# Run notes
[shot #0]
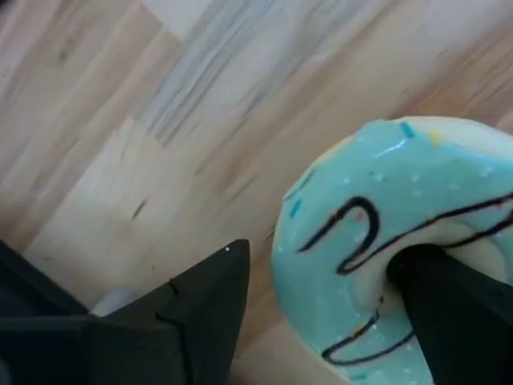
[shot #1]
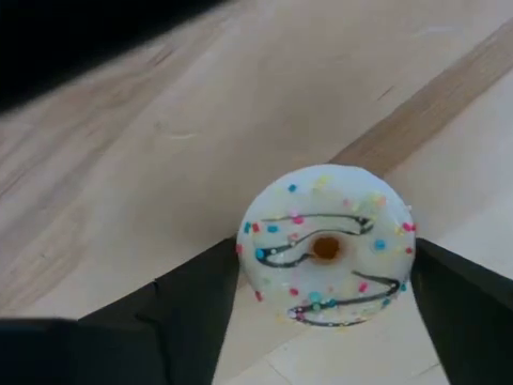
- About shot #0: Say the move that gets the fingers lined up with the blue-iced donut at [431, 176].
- right by 21 mm; up by 33 mm
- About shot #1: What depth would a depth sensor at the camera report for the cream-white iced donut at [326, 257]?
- 94 mm
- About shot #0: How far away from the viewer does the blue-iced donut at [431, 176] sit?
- 78 mm
